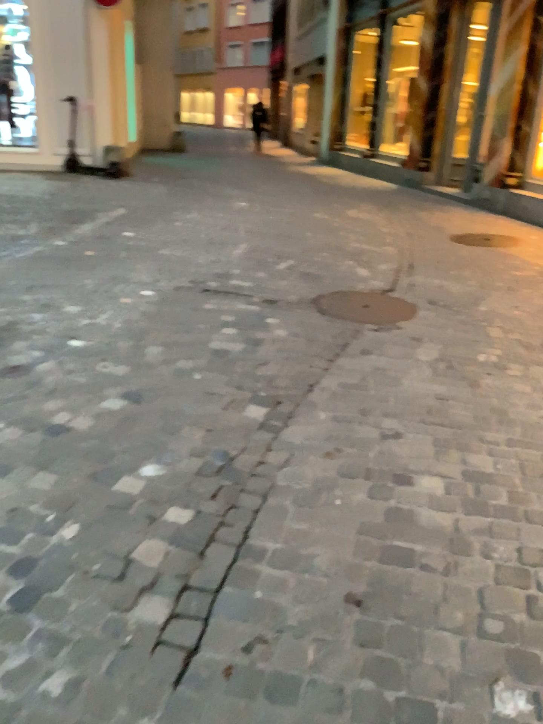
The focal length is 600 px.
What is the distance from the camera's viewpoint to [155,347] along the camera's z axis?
10.9 feet

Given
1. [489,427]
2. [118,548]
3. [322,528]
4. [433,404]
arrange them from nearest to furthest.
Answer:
[118,548]
[322,528]
[489,427]
[433,404]

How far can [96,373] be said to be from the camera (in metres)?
2.96

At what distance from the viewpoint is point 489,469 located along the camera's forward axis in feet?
7.56

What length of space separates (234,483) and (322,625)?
0.71 m

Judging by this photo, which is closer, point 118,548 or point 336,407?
point 118,548

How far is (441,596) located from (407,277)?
3.62 meters

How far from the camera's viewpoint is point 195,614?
162 cm

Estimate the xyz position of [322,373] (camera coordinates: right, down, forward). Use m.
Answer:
(0.27, 0.10, 3.14)

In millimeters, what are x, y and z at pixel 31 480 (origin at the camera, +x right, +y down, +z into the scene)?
(-840, 445, 2119)

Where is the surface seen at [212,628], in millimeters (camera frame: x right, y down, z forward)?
(-152, 716, 1579)

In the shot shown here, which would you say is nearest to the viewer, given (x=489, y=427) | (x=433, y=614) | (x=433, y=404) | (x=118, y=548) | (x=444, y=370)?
(x=433, y=614)

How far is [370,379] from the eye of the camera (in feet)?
10.1

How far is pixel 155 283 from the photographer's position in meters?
4.48

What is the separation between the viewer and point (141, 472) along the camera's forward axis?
2.21 m

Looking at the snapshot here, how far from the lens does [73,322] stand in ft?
11.9

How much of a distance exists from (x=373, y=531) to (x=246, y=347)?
1.64 m

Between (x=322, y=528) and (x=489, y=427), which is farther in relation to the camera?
(x=489, y=427)

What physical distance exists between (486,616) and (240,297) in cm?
300

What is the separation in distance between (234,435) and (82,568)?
0.90m

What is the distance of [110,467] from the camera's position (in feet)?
7.30

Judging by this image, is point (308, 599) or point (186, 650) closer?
point (186, 650)

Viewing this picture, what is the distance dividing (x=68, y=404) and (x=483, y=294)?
3257mm
